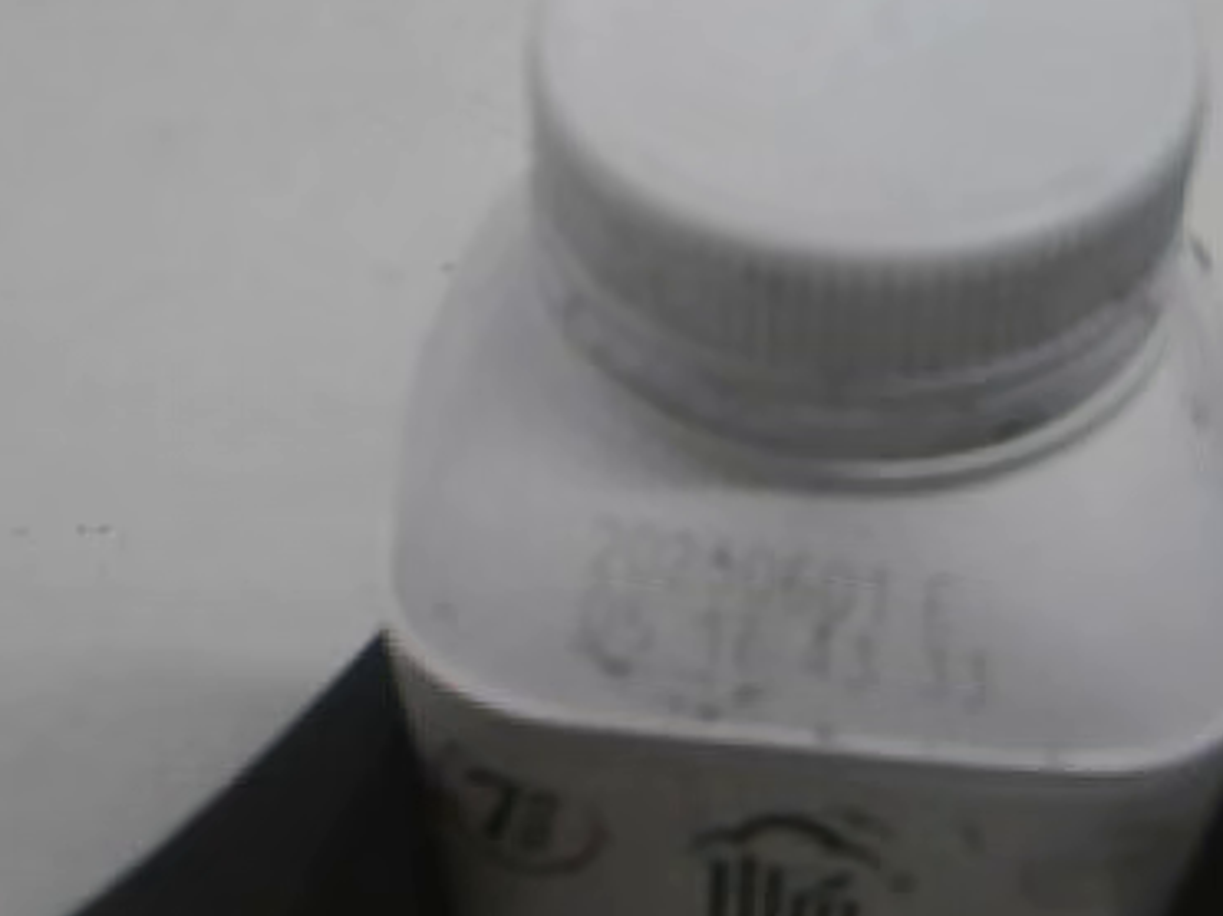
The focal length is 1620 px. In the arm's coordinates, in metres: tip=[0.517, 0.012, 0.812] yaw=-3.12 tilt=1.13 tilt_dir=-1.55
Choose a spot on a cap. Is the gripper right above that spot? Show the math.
Cap: pixel (865, 100)
Where the gripper would land: (811, 738)
Offset right in the picture ≈ 0.002 m
Offset up in the picture ≈ 0.007 m
Picture right, in the arm's axes = (cos(yaw), sin(yaw)) = (cos(-3.12), sin(-3.12)) = (-1.000, -0.022)
Picture up, in the arm's axes = (-sin(yaw), cos(yaw)) = (0.022, -1.000)
Move = offset right × picture right + offset up × picture up = 0.002 × (-1.000, -0.022) + 0.007 × (0.022, -1.000) = (-0.002, -0.007) m
Target = tip + move = (0.517, 0.012) + (-0.002, -0.007) = (0.515, 0.005) m
Length of the move = √((-0.002)² + (-0.007)²) = 0.007 m
Lined up (within 0.02 m)? 0.007 < 0.02, so yes
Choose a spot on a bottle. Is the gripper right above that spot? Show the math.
Bottle: pixel (825, 713)
Where the gripper would land: (811, 738)
Offset right in the picture ≈ 0.000 m
Offset up in the picture ≈ -0.015 m
Picture right, in the arm's axes = (cos(yaw), sin(yaw)) = (cos(-3.12), sin(-3.12)) = (-1.000, -0.022)
Picture up, in the arm's axes = (-sin(yaw), cos(yaw)) = (0.022, -1.000)
Move = offset right × picture right + offset up × picture up = 0.000 × (-1.000, -0.022) + (-0.015) × (0.022, -1.000) = (0.000, 0.015) m
Target = tip + move = (0.517, 0.012) + (0.000, 0.015) = (0.517, 0.027) m
Length of the move = √(0.000² + 0.015²) = 0.015 m
Lined up (within 0.02 m)? 0.015 < 0.02, so yes
